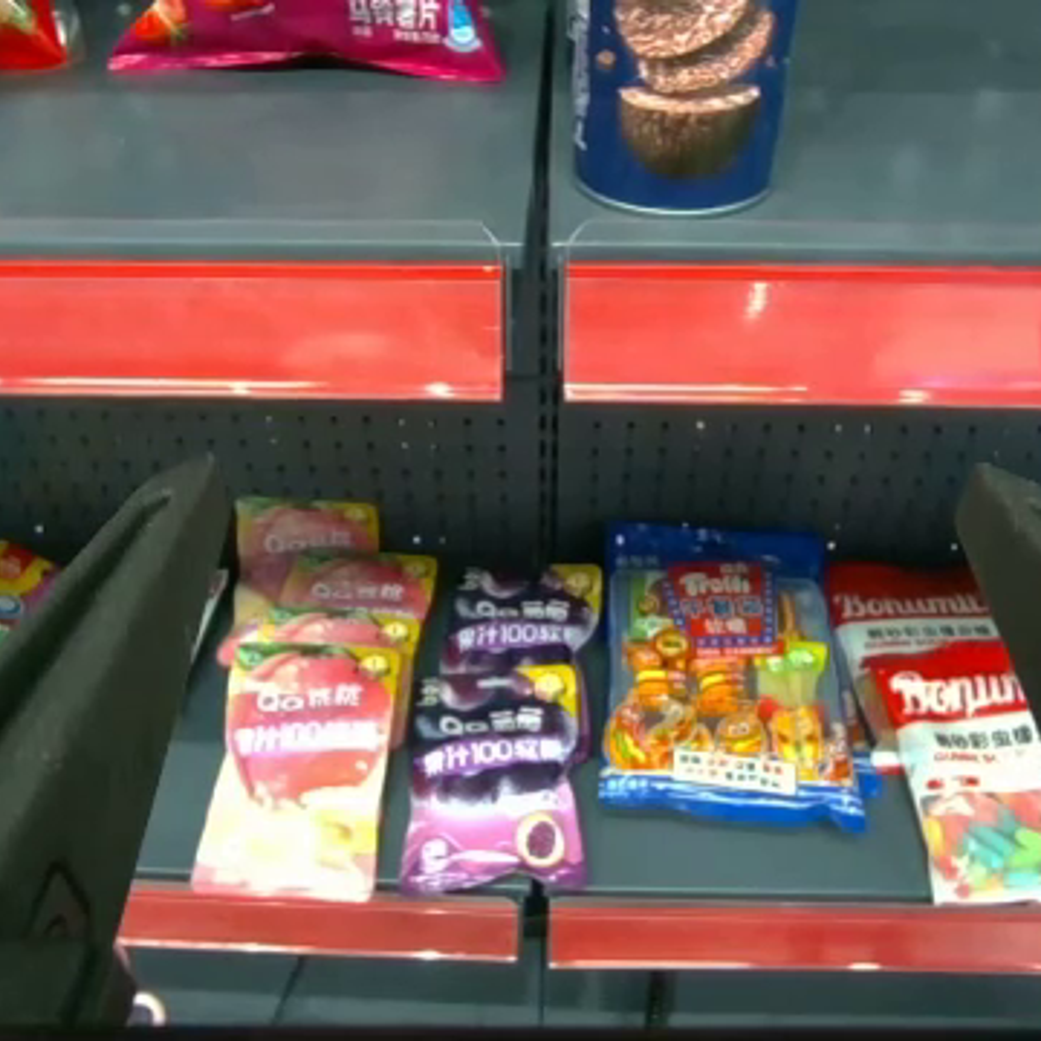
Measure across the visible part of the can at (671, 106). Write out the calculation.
Actual span ≈ 6.2 cm
Edge pixels: (576, 106), (782, 106)
Apparent span = 782 − 576 = 206 px
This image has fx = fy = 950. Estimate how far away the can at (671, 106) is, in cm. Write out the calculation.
Distance from the camera = focal length × actual span / apparent span = 950 × 6.2 / 206 = 28.6 cm
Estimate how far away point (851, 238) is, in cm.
27.3
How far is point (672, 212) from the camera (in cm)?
29.1
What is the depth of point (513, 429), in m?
0.679
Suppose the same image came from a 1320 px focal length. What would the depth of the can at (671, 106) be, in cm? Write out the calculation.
Distance from the camera = focal length × actual span / apparent span = 1320 × 6.2 / 206 = 39.7 cm
